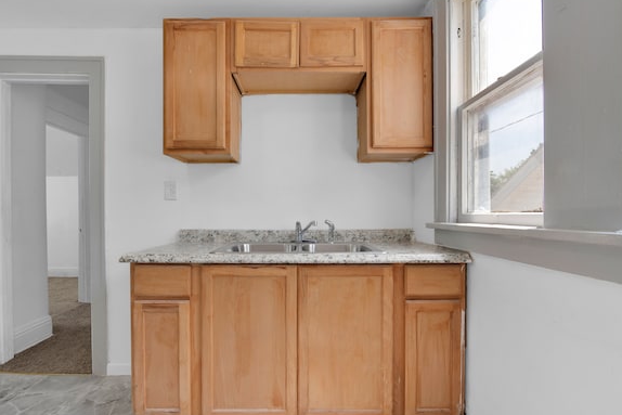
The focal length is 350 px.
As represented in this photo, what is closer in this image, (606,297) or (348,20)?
(606,297)

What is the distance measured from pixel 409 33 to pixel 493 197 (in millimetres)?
1015

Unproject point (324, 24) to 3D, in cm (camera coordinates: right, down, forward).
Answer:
(7, -99, 190)

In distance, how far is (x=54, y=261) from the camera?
226 inches

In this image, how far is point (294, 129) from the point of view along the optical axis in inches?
90.2

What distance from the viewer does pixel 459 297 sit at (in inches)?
62.9

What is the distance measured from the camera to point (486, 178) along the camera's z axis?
5.34 feet

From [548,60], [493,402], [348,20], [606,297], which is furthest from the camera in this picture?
[348,20]

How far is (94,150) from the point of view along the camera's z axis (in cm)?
223

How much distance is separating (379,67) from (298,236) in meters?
1.08

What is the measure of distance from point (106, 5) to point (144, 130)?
72 centimetres

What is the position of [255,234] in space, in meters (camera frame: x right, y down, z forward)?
(-0.36, 0.18, 2.24)

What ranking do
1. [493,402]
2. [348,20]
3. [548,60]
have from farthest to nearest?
1. [348,20]
2. [493,402]
3. [548,60]

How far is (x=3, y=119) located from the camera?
2.34m

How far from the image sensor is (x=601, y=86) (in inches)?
35.3

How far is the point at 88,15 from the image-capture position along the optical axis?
6.93 feet

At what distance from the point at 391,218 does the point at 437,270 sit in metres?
0.74

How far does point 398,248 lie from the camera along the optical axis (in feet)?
6.15

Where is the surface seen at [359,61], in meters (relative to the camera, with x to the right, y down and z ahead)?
(0.26, -0.79, 1.90)

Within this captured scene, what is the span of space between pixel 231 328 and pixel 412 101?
1502 millimetres

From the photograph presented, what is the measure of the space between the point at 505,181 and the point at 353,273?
2.43 feet

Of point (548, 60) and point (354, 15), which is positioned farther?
point (354, 15)
